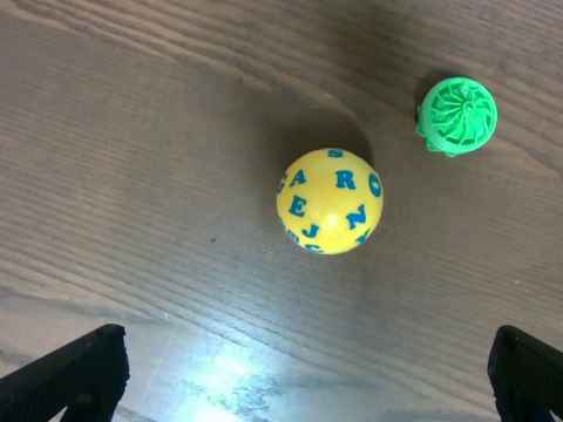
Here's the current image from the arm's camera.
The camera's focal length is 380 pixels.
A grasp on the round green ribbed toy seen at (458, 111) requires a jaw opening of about 5 centimeters.
